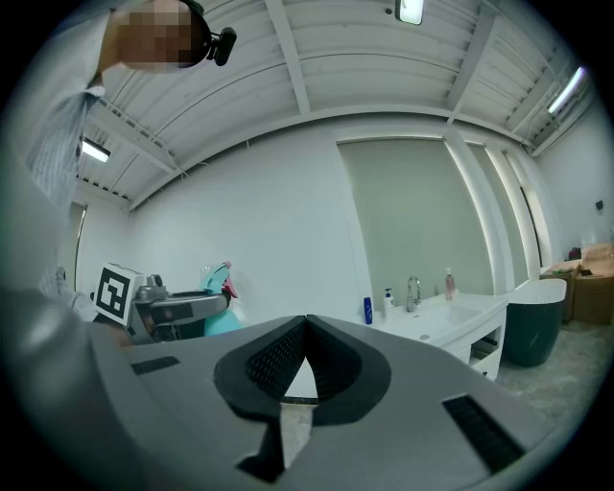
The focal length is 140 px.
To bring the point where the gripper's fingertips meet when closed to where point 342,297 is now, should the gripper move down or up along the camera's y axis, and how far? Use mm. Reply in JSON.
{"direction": "down", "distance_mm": 344}

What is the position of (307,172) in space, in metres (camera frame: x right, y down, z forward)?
(0.016, -0.695, 1.307)

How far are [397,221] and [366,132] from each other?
111.8cm

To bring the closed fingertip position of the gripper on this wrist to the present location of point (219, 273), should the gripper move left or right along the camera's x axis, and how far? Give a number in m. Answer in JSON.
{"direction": "left", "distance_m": 0.135}

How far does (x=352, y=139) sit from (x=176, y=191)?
8.573ft

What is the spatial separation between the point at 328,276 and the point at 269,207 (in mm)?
811

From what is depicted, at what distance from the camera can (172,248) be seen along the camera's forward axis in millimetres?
1503

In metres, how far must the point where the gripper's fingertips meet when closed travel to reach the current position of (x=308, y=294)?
1.030

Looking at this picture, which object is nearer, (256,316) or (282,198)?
(256,316)

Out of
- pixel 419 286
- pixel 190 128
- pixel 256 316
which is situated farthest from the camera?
pixel 190 128

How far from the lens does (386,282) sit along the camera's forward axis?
45.13 inches

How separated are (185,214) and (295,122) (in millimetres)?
1750

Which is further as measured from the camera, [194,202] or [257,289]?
[194,202]

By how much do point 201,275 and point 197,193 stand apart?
1242 mm

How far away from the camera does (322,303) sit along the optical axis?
1.048m

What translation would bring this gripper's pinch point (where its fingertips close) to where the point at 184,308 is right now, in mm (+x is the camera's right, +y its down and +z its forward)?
(-149, 29, 39)

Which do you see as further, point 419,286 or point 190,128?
point 190,128

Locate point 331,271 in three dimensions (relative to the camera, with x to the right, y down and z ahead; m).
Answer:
(0.195, 0.208, 1.082)

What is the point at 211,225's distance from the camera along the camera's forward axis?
4.633ft

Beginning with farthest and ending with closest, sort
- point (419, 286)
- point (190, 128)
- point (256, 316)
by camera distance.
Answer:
1. point (190, 128)
2. point (256, 316)
3. point (419, 286)

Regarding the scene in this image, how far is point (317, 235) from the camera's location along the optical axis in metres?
1.161

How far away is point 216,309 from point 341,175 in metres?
1.362

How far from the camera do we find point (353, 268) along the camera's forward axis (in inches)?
41.56

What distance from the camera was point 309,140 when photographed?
1.397m

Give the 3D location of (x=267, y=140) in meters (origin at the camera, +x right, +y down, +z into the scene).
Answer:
(-0.470, -1.272, 1.522)

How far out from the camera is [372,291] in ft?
3.773

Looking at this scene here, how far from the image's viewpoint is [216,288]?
0.649 feet
